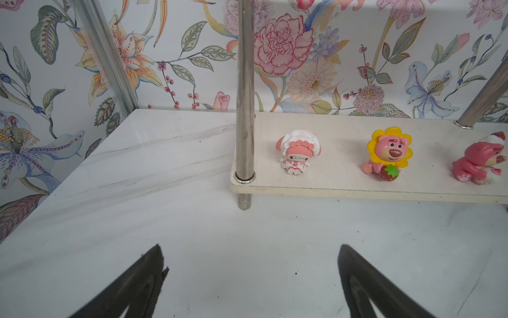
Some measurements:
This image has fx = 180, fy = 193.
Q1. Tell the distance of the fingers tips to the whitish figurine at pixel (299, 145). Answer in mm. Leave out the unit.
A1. 158

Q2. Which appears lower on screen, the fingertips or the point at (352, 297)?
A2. the point at (352, 297)

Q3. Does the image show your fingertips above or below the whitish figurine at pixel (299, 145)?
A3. below

